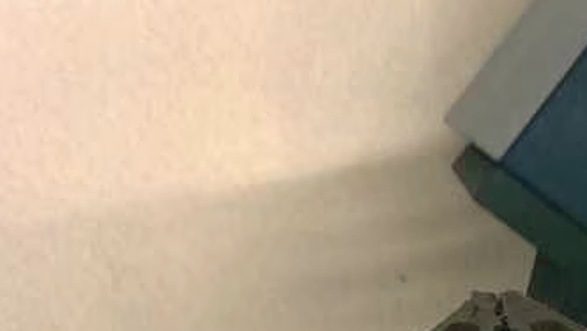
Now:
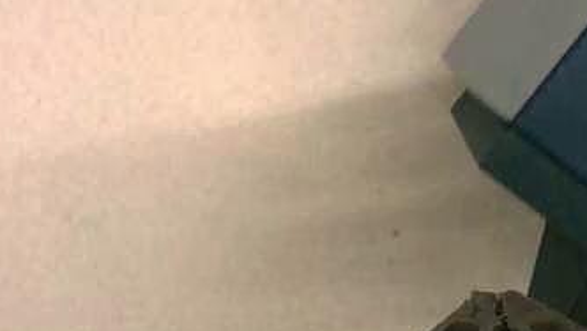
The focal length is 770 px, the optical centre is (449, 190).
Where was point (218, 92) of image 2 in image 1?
[248, 153]
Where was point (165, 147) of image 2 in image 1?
[200, 202]
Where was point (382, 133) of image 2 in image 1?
[392, 189]
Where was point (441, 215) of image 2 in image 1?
[444, 262]
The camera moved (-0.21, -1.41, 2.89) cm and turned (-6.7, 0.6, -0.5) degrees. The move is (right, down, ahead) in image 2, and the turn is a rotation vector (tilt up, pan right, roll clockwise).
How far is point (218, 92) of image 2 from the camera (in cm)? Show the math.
In image 1: (248, 153)
Lens distortion: small
Corrected for the turn = (248, 153) rotated by (6.7, -0.6, 0.5) degrees = (237, 60)
Shift in y = 60 − 92 = -32 px
Pixels from centre = 60 − 190 = -130 px
Depth = (focal length × move down − pixels from centre × move ahead) / shift = (770 × (-1.41) − (-130) × 2.89) / (-32) = (-1085.7 − (-375.7)) / (-32) = -710 / (-32) = 22.2 cm
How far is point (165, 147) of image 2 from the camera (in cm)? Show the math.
In image 1: (200, 202)
Lens distortion: small
Corrected for the turn = (200, 202) rotated by (6.7, -0.6, 0.5) degrees = (190, 109)
Shift in y = 109 − 147 = -38 px
Pixels from centre = 109 − 190 = -81 px
Depth = (focal length × move down − pixels from centre × move ahead) / shift = (770 × (-1.41) − (-81) × 2.89) / (-38) = (-1085.7 − (-234.09)) / (-38) = -851.61 / (-38) = 22.4 cm
